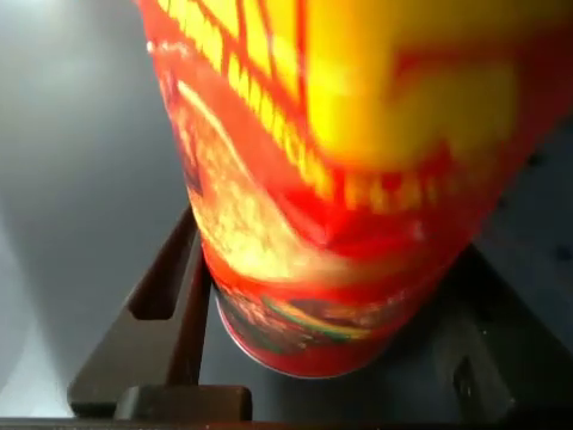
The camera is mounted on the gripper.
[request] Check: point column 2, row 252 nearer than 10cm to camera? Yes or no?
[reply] no
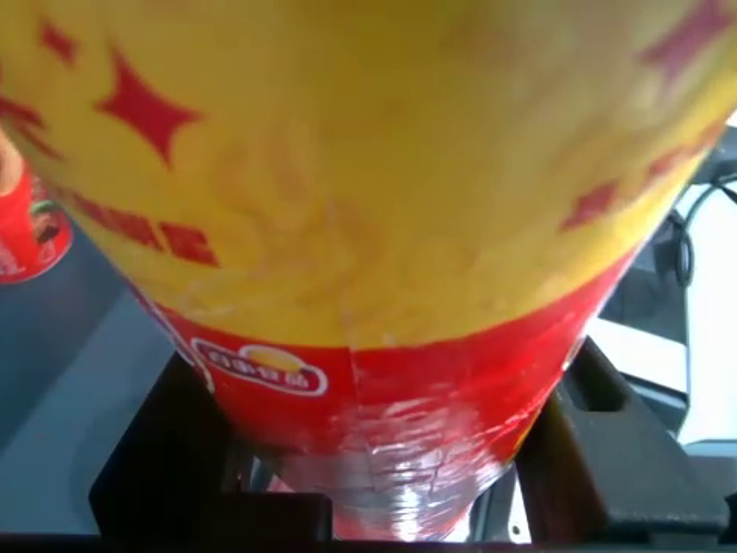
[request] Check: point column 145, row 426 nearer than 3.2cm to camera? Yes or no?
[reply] no
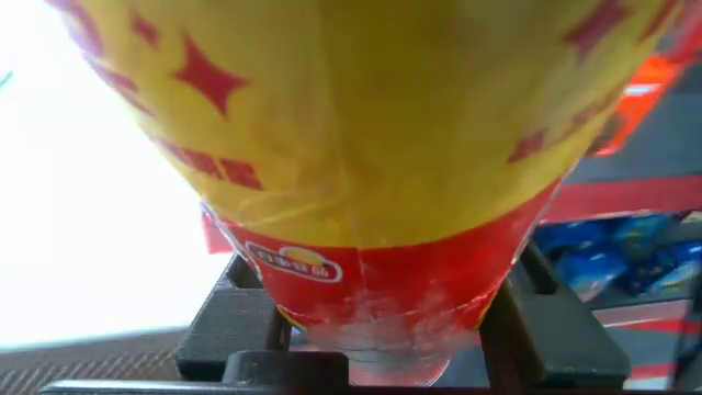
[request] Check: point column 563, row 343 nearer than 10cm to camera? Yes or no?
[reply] yes
